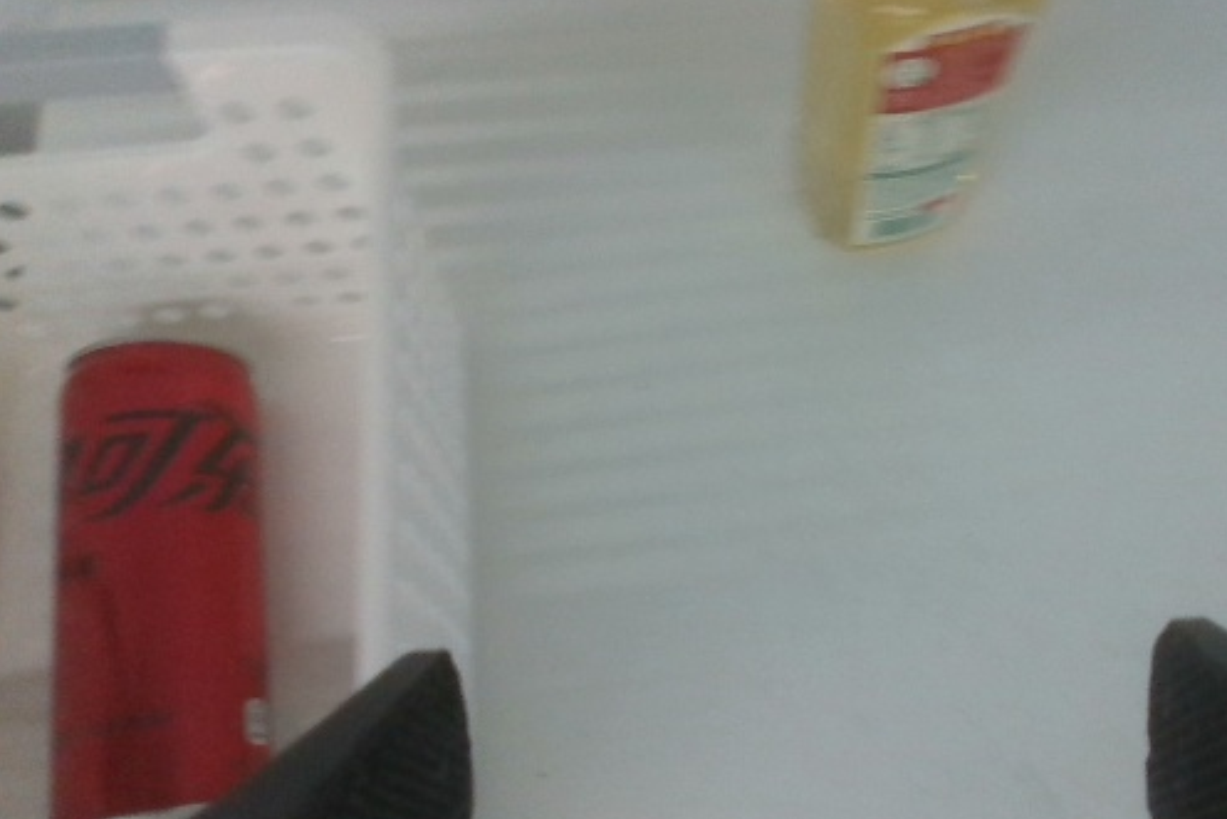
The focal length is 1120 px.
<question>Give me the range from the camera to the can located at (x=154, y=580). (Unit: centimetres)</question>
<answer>30.4</answer>
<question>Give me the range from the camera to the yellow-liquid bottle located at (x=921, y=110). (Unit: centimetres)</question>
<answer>34.4</answer>
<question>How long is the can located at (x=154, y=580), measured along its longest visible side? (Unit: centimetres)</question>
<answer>13.3</answer>
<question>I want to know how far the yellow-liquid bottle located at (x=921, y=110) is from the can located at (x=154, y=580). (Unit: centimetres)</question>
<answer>25.6</answer>
